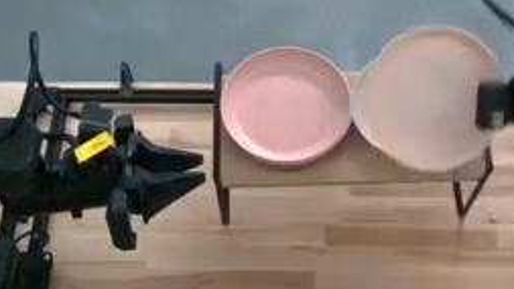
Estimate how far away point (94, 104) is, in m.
0.668
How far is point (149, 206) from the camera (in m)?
0.687
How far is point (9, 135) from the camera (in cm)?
60.5
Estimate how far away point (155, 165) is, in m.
0.725
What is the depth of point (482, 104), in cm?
75.0
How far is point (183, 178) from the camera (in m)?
0.686
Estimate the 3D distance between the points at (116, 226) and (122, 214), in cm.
1.6
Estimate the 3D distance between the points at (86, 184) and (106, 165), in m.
0.028
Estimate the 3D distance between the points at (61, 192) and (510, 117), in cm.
51.1
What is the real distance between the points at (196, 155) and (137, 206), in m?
0.093
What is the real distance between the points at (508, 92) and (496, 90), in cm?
1.8
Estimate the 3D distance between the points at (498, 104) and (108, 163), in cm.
44.2
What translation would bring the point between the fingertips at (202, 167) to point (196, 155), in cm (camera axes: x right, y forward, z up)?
-0.8, 0.7, 1.4
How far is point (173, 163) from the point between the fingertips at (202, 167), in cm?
3.6
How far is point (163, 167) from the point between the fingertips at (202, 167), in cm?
4.8
